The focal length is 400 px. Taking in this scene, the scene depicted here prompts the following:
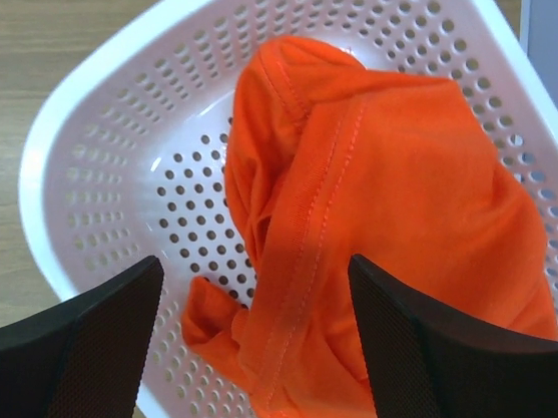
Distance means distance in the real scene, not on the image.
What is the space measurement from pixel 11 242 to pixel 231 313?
0.501 feet

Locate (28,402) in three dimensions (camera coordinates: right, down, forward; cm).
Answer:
(-4.5, 3.5, 6.9)

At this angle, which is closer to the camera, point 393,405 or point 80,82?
point 393,405

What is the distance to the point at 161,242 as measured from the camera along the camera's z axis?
258 mm

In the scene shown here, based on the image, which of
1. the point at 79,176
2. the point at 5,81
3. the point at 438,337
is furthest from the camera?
the point at 5,81

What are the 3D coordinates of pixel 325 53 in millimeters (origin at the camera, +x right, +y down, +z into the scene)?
(24, -81, 208)

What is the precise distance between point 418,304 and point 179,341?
6.73 inches

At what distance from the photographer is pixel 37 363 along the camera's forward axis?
0.234 ft

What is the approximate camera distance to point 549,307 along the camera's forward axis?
187 mm

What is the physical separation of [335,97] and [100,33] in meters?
0.162

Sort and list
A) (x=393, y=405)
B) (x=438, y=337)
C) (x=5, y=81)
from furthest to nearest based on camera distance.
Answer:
(x=5, y=81), (x=393, y=405), (x=438, y=337)

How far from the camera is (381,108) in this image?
0.601ft

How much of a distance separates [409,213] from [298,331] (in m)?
0.074

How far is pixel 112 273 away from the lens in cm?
20.7

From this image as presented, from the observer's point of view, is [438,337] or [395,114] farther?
[395,114]

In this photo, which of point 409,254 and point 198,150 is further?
point 198,150

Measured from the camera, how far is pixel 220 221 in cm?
26.2

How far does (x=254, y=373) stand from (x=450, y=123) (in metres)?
0.152

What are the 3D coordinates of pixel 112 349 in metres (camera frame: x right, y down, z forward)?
(-0.045, 0.038, 0.105)

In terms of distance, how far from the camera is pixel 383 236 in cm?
18.4

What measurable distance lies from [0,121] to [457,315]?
0.923 ft

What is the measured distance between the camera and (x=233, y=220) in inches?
10.02

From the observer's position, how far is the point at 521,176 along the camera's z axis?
0.224m
